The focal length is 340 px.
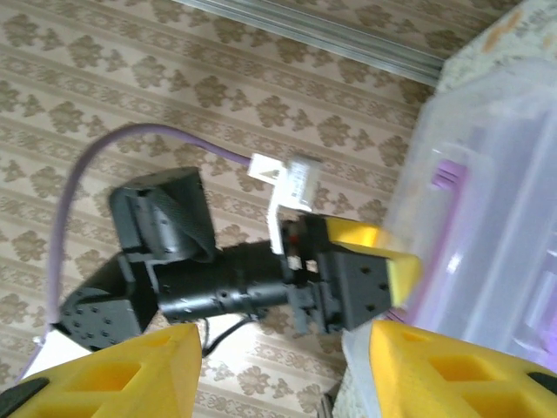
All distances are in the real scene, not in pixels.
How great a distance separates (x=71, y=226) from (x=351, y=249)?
2.240ft

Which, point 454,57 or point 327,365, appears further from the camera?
point 327,365

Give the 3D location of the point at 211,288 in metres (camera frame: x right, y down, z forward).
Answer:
(-0.054, 0.062, 0.263)

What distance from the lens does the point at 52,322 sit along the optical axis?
0.275 metres

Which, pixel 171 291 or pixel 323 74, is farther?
pixel 323 74

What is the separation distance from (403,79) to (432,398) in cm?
75.8

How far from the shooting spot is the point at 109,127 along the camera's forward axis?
2.307ft

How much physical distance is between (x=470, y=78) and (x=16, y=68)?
2.819 feet

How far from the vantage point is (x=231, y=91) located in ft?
2.316

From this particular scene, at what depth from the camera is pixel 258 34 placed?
701 mm

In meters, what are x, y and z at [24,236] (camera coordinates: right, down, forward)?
(-0.541, 0.058, 0.709)

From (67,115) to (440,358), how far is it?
2.698ft

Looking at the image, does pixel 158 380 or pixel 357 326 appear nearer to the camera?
pixel 158 380

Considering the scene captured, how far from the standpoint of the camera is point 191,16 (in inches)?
27.42

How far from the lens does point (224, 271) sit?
0.874ft

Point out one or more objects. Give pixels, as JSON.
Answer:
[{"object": "case", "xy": [497, 218]}]

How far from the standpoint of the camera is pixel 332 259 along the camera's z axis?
0.745 feet

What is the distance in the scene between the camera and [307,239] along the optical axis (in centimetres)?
27.0
